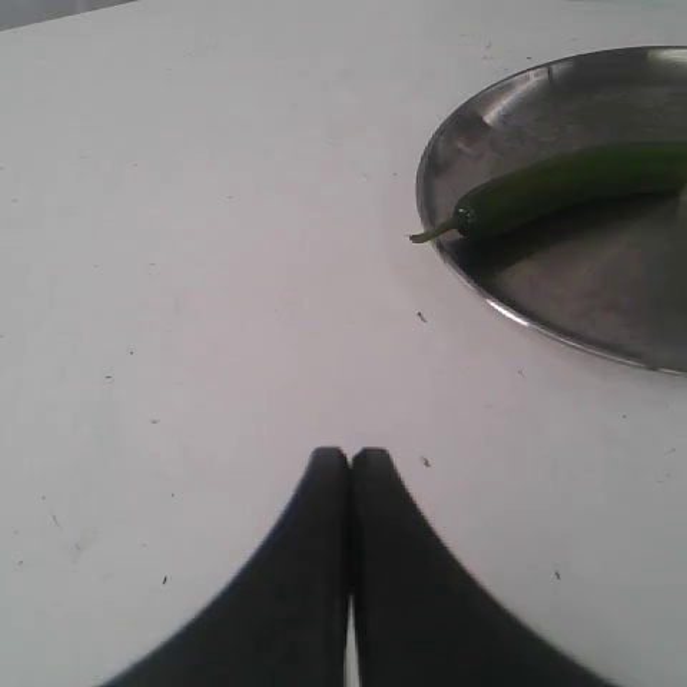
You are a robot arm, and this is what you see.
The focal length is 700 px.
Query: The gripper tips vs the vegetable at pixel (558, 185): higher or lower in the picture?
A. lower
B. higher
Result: A.
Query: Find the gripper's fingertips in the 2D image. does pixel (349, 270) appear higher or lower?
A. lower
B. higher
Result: B.
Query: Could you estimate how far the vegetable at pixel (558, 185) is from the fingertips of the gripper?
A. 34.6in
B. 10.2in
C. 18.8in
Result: B.
